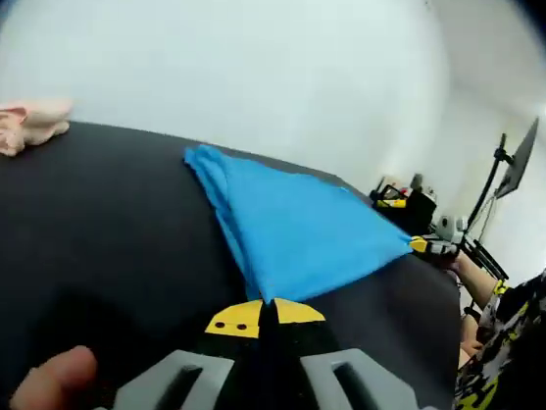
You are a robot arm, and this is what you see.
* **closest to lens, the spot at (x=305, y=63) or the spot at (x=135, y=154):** The spot at (x=135, y=154)
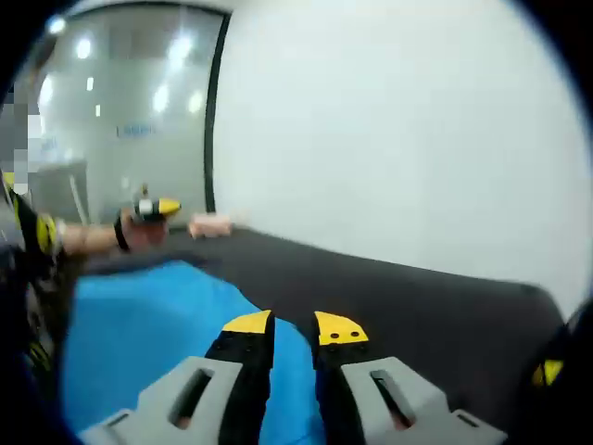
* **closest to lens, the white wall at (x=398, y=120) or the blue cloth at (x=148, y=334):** The blue cloth
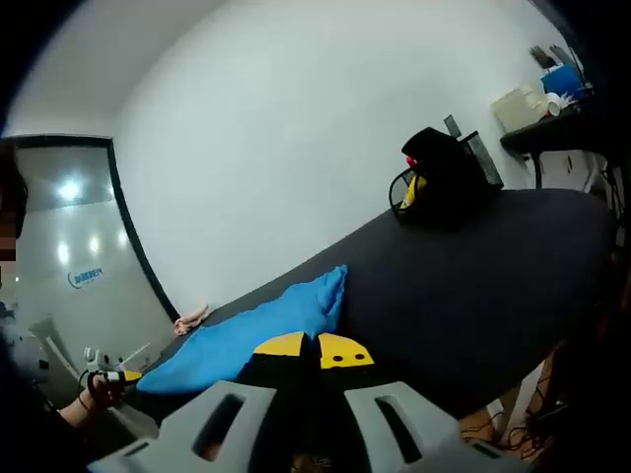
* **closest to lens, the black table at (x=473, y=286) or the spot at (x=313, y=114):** The black table at (x=473, y=286)
